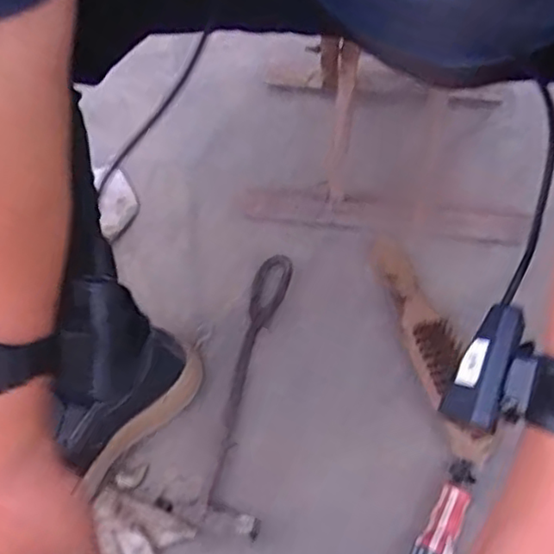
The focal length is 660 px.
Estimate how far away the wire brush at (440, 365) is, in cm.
67.3
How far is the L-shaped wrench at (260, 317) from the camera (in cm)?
65.7
